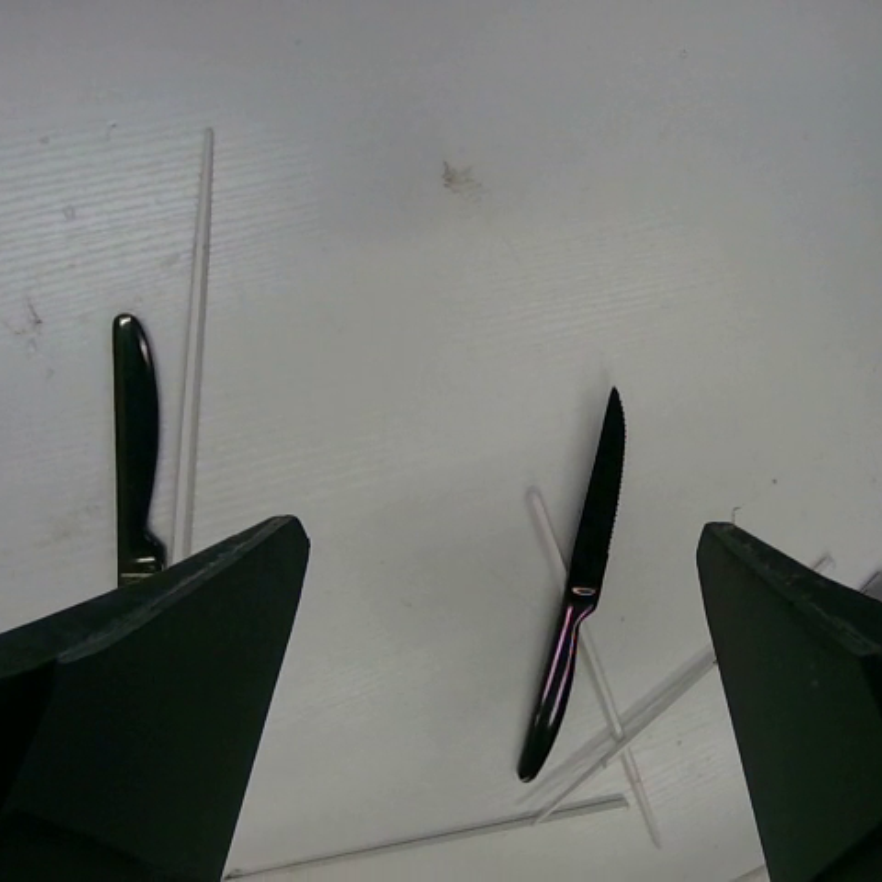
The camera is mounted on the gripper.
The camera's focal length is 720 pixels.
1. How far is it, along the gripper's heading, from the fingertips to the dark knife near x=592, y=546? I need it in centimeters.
About 11.8 centimeters, forward only.
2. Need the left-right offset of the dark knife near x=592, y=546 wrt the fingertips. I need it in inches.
For the dark knife near x=592, y=546: 1.5 inches right.
